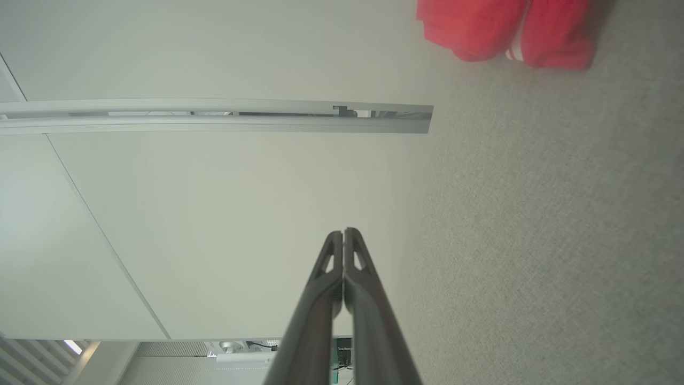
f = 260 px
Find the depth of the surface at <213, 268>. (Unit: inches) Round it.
35 inches

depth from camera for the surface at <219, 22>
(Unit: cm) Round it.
55 centimetres

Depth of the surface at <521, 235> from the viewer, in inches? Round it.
7 inches

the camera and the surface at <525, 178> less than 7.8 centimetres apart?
nope

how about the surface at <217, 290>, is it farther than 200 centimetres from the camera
nope

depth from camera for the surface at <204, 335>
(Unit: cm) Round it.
105 centimetres

